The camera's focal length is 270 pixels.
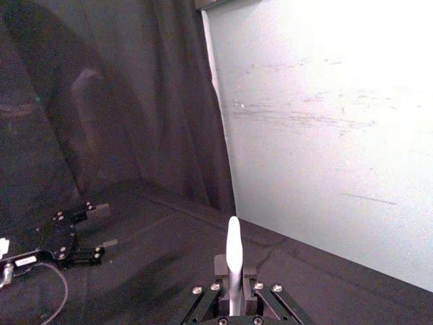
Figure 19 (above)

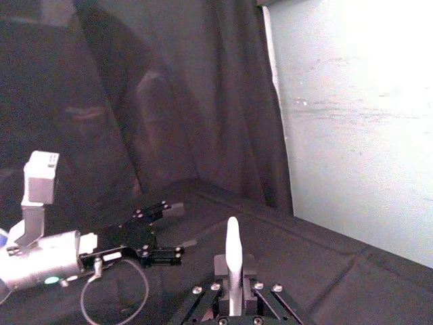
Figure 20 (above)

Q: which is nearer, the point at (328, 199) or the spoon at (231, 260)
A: The spoon at (231, 260), by the look of it.
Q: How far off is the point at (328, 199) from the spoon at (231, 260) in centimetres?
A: ~78 centimetres
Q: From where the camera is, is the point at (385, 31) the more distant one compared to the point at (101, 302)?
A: Yes.
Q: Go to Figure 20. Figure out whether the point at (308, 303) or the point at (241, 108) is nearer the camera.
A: The closer one is the point at (308, 303).
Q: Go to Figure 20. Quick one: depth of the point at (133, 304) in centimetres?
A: Its depth is about 41 centimetres.
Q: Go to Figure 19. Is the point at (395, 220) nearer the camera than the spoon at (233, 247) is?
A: No.
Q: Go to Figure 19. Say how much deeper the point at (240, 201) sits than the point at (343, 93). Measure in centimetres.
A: About 38 centimetres.
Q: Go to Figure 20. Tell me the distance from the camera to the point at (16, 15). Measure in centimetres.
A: 60 centimetres, roughly.
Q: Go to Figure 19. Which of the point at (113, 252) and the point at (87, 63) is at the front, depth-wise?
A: The point at (113, 252) is closest.
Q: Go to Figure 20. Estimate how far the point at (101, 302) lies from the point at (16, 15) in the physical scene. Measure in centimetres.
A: Best guess: 65 centimetres.
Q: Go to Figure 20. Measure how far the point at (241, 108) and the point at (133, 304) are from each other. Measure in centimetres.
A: They're about 63 centimetres apart.
